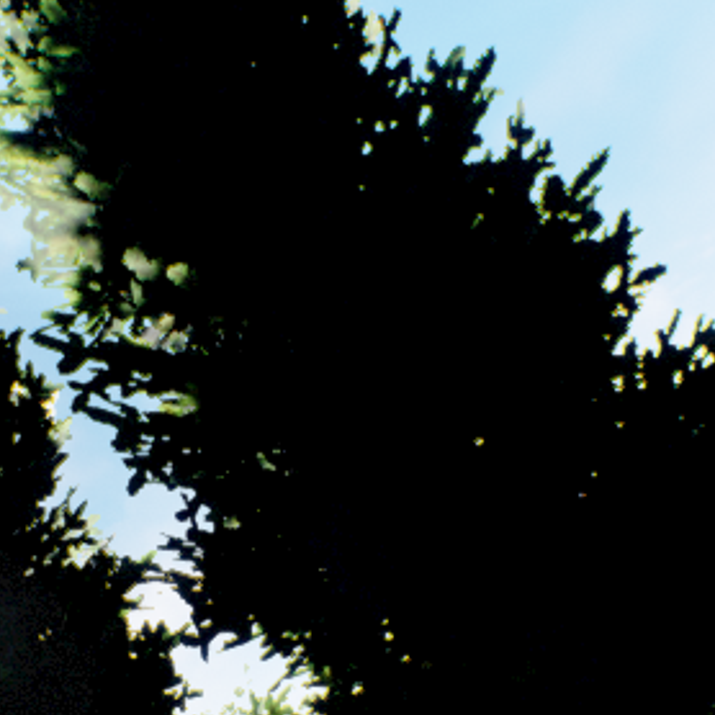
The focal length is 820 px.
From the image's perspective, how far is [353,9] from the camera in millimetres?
8190

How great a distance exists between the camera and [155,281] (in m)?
5.24

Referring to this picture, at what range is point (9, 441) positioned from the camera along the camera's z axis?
325 inches

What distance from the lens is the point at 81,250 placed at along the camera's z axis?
673 centimetres

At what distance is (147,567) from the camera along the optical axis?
539 cm

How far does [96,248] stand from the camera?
610 centimetres

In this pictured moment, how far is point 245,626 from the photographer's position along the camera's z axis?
5.30 meters

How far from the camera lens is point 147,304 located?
5138 mm

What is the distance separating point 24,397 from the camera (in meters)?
8.68
